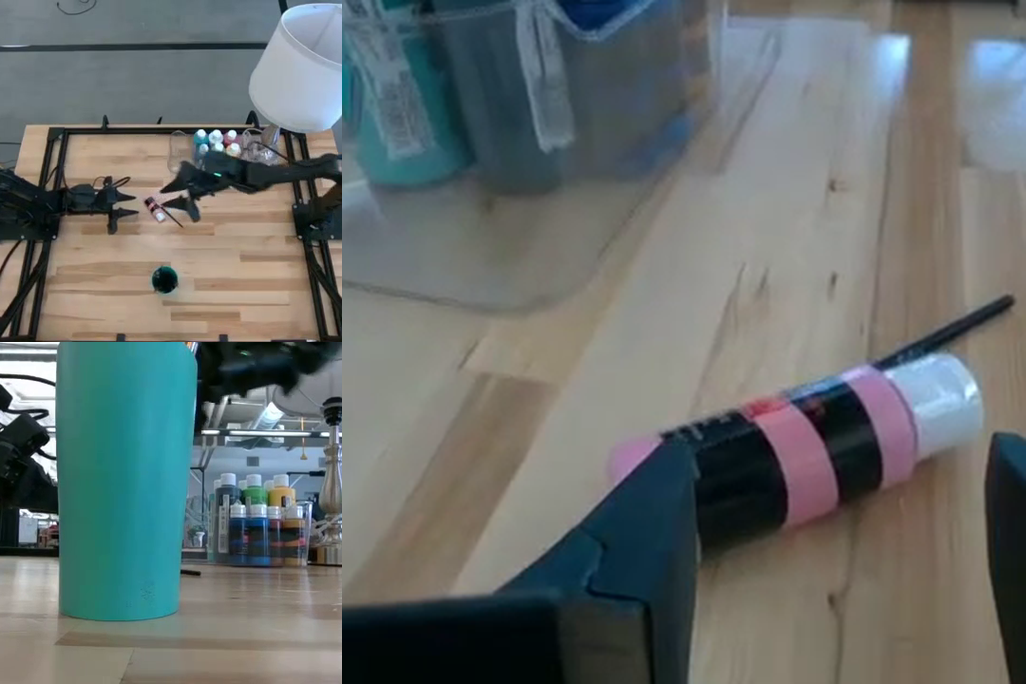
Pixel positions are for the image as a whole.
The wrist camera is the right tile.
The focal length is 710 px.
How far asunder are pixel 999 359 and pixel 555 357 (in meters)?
0.153

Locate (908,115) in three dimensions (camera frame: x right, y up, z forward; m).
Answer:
(0.124, 0.125, 0.380)

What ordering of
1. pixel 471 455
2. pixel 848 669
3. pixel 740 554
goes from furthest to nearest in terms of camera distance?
pixel 471 455
pixel 740 554
pixel 848 669

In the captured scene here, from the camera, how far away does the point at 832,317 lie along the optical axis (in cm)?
25.6

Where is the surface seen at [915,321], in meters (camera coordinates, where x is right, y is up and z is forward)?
(0.084, 0.007, 0.250)

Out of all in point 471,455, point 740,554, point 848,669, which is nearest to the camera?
point 848,669

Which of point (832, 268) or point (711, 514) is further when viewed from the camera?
point (832, 268)

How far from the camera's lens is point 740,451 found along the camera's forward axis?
0.567 ft

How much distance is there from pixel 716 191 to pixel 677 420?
0.474 ft

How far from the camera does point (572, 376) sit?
245 millimetres

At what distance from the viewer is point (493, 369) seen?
251 mm

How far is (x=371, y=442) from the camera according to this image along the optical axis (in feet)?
0.757

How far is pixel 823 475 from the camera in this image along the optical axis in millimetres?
176

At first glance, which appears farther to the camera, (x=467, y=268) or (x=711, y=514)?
(x=467, y=268)

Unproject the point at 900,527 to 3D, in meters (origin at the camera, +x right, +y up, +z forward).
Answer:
(0.059, -0.051, 0.187)

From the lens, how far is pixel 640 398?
0.234 metres

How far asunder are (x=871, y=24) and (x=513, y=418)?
40.9cm

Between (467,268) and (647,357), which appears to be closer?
(647,357)

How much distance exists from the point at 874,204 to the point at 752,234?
60 mm

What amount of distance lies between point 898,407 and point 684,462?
0.336 ft

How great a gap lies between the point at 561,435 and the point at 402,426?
0.052 metres

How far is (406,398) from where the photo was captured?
0.244 metres

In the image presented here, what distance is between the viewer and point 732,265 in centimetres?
28.5
